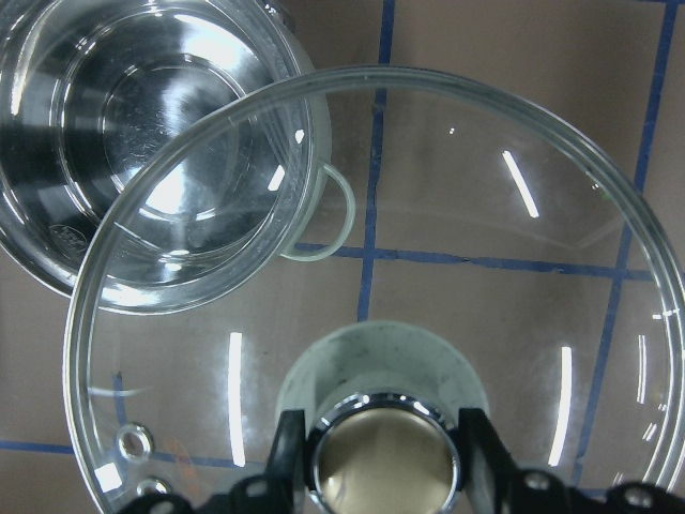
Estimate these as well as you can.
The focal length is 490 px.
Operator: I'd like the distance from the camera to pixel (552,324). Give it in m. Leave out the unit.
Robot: 0.475
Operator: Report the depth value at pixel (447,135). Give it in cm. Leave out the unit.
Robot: 44.1
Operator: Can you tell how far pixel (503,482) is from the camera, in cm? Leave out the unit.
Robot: 11.4
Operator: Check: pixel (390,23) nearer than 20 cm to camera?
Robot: No.
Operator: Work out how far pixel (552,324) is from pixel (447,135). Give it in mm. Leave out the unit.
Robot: 207
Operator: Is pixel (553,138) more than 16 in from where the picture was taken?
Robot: No.
